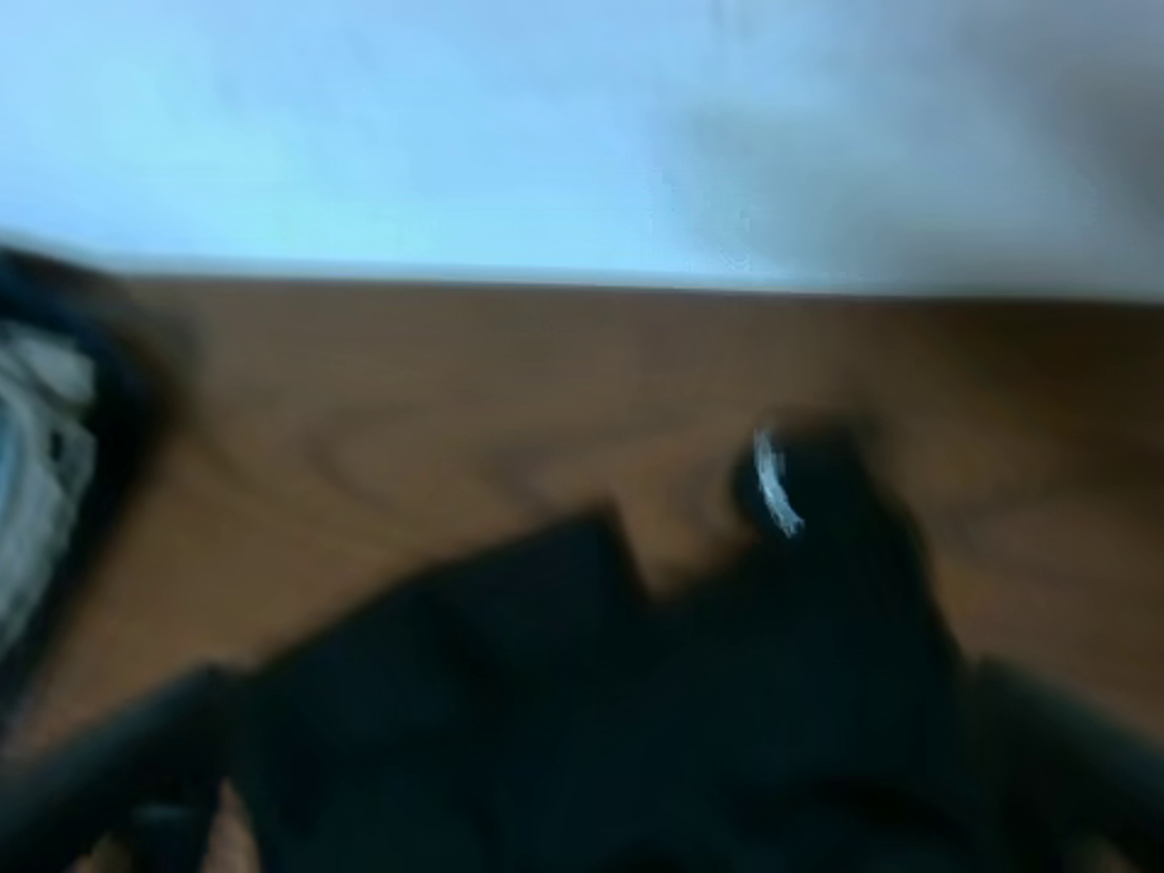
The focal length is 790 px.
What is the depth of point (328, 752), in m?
0.36
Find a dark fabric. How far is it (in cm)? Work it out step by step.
Position in the image: (529, 723)
Edge pixels: (252, 688), (953, 683)
Span in the image = √((953 − 252)² + (688 − 683)²) = 701 px
Actual span ≈ 31.6 cm
Distance = focal length × actual span ÷ span in the image = 790 × 31.6 ÷ 701 = 35.6 cm
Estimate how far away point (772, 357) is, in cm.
36.5
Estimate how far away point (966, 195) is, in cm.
28.0
